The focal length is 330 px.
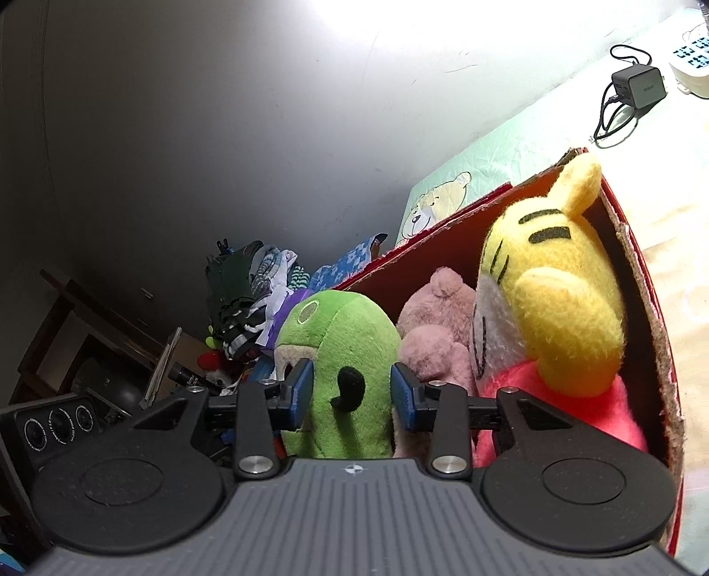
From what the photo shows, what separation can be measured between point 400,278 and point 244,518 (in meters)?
0.222

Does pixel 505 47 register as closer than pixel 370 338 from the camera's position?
No

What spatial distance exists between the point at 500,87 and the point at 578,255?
0.528m

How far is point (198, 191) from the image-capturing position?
86.1 centimetres

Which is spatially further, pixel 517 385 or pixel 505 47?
pixel 505 47

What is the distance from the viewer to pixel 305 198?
2.609 feet

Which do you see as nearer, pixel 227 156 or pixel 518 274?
pixel 518 274

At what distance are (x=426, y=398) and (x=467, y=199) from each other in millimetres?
430

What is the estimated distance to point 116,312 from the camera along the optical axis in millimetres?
1915

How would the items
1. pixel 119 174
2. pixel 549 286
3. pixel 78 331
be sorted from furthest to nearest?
pixel 78 331 > pixel 119 174 > pixel 549 286

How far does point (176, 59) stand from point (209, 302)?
0.626 metres

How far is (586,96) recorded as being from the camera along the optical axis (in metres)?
0.340

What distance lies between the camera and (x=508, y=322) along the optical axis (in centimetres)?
11.7

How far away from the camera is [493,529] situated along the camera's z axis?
0.038 metres

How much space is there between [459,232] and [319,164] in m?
0.575

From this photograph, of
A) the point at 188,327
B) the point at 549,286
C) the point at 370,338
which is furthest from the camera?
the point at 188,327

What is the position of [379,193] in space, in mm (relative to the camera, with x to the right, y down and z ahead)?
(53, -212, 726)

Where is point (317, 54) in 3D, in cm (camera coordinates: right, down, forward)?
(-7.3, -43.3, 50.2)

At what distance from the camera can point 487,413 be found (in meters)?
0.084

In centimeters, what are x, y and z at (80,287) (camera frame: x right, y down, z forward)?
(-202.4, 0.3, 180.6)

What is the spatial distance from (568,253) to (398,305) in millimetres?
184

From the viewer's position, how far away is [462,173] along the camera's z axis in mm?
524

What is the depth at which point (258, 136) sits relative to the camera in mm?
678
